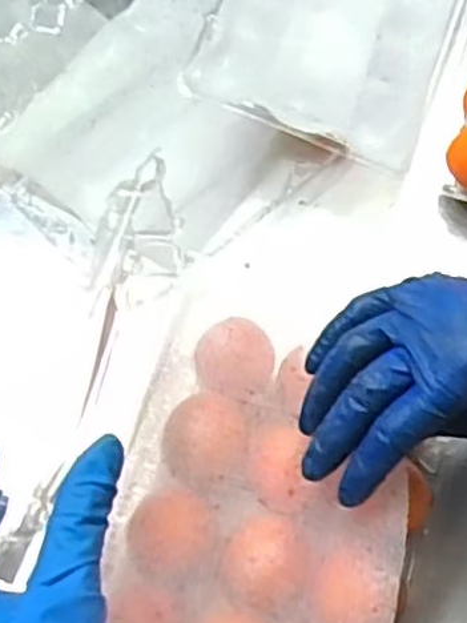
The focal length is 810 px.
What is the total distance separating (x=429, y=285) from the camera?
36.3 cm

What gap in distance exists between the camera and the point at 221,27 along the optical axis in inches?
19.17

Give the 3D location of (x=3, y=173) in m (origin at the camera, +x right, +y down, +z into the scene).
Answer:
(-0.145, -0.088, 0.524)

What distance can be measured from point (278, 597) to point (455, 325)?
5.57 inches

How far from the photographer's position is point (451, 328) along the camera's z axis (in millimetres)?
336

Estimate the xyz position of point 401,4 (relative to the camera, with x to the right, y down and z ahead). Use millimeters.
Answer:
(116, -213, 543)

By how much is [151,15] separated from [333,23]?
0.418ft

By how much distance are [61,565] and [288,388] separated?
0.169 metres

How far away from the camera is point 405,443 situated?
33.7 centimetres

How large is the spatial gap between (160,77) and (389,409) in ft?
0.960

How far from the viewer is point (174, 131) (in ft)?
1.705

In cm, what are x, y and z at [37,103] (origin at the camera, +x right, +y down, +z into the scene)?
(-12.8, -13.8, 53.7)

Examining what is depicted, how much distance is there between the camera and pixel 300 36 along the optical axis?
51.1cm

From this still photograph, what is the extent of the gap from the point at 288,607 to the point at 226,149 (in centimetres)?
28.2

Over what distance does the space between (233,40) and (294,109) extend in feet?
0.193

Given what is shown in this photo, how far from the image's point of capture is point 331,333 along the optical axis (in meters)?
0.376

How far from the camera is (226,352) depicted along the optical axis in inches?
16.08

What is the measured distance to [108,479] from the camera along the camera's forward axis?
26.6 centimetres
